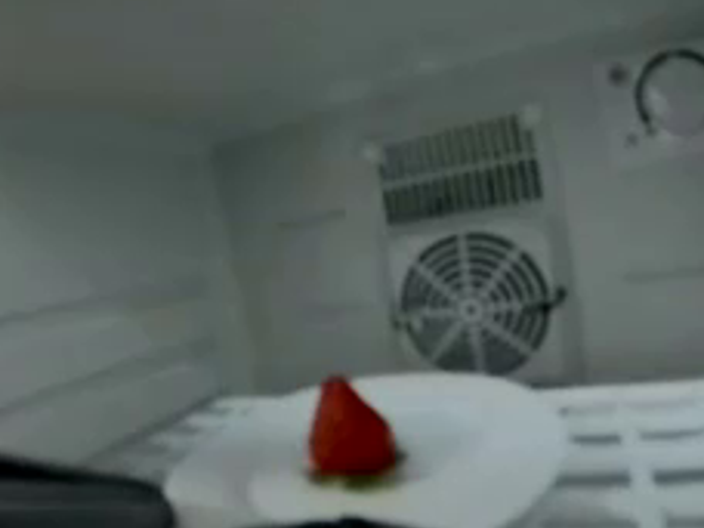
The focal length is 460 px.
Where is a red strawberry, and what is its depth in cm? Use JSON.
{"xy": [353, 443], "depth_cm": 16.6}
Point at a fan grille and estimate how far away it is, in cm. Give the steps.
Location: (477, 301)
Edge pixels: (399, 297), (550, 307)
Size in pixels = √((550 - 399)² + (307 - 297)²) = 151 px
Real size ≈ 8.1 cm
Depth = focal length · real size / size in pixels = 460 · 8.1 / 151 = 24.7 cm
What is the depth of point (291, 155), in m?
0.284
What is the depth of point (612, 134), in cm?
20.1
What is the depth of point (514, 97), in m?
0.219
